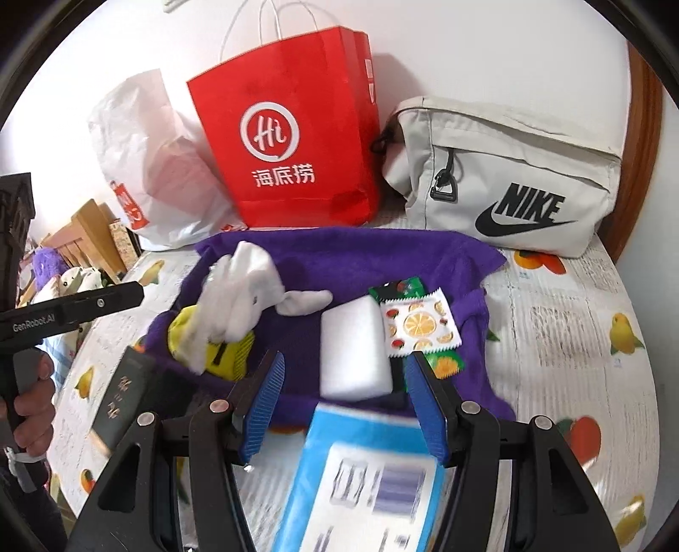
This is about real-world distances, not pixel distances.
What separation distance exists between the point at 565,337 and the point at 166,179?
1.851 ft

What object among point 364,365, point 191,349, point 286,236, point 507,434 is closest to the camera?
point 507,434

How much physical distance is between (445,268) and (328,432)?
0.652 ft

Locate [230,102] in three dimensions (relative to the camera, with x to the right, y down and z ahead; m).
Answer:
(-0.147, -0.238, 0.249)

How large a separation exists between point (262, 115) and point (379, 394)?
326 mm

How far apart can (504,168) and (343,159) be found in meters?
0.190

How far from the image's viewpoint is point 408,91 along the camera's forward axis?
0.301 meters

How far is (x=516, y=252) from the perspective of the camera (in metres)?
0.296

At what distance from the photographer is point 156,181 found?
29.1 cm

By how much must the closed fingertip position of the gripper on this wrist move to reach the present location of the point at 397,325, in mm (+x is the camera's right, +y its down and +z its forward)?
(44, -4, 95)

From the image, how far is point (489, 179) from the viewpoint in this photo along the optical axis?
0.796 ft

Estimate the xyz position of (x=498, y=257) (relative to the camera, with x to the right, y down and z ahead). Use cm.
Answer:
(18.0, -3.7, 26.9)

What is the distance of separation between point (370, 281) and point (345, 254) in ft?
0.165

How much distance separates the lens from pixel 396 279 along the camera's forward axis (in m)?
0.286

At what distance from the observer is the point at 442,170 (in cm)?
26.5

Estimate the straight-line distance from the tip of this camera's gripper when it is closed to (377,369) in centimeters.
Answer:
6.1

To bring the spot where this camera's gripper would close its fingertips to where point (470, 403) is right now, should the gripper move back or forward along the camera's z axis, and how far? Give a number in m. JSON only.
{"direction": "back", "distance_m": 0.054}

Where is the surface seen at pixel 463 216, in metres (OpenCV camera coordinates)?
(0.141, -0.086, 0.281)

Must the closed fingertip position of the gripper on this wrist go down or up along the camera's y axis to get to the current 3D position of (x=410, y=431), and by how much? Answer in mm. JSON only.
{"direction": "down", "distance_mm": 48}

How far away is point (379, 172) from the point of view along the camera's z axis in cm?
34.3

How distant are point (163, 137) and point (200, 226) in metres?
0.168

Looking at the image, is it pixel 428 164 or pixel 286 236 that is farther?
pixel 286 236

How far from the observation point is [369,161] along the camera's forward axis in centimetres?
30.8

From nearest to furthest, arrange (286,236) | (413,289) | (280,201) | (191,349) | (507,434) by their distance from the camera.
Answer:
(507,434)
(191,349)
(413,289)
(286,236)
(280,201)

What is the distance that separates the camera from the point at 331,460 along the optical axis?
0.130m

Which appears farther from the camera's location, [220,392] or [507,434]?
[220,392]
